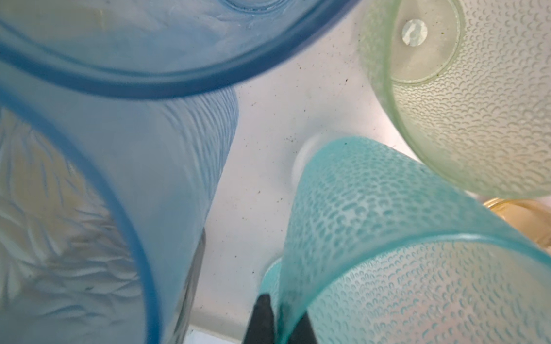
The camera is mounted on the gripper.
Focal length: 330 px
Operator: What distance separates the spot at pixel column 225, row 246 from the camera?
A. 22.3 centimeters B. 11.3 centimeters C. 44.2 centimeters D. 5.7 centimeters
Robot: A.
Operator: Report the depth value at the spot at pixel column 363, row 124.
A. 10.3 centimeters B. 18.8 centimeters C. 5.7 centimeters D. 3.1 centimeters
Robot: B.
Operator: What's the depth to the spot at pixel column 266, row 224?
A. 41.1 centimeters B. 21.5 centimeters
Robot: B.
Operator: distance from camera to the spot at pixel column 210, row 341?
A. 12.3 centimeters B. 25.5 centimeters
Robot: B.
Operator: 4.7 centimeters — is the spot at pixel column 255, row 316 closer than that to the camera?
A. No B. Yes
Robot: A.
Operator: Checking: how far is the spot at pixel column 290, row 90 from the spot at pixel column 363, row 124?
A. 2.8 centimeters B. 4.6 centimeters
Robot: B.
